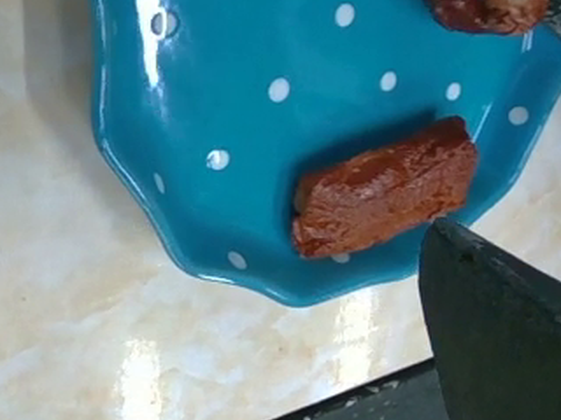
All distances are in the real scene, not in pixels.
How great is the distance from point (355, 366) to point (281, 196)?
0.342 ft

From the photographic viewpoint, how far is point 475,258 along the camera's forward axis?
0.124 metres

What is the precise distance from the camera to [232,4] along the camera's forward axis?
22.3 centimetres

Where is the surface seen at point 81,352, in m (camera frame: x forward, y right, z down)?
(0.251, -0.066, 0.047)

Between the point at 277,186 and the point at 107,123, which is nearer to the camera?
the point at 107,123

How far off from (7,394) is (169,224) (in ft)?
0.255

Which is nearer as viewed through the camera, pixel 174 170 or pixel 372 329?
pixel 174 170

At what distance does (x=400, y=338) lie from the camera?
342 millimetres

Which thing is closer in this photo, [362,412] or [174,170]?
[174,170]

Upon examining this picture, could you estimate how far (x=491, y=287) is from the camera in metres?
0.118

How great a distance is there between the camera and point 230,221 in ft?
0.827

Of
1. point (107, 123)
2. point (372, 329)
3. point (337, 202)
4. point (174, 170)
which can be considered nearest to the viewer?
point (107, 123)

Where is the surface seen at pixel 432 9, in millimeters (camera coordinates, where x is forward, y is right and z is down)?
(251, 49, -66)

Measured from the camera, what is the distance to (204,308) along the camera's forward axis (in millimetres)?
274

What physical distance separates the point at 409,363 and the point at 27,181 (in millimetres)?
202

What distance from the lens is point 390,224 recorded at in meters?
0.272

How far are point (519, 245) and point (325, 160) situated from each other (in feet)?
0.463

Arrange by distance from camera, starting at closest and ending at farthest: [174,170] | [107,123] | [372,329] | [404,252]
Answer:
[107,123] → [174,170] → [404,252] → [372,329]

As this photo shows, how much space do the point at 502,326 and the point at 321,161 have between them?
6.13 inches

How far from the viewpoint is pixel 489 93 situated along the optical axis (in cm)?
29.8

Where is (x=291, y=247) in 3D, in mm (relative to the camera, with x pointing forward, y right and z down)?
(267, 3, 13)

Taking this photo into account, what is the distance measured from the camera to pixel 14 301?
0.754 feet

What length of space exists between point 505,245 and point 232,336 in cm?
14.3
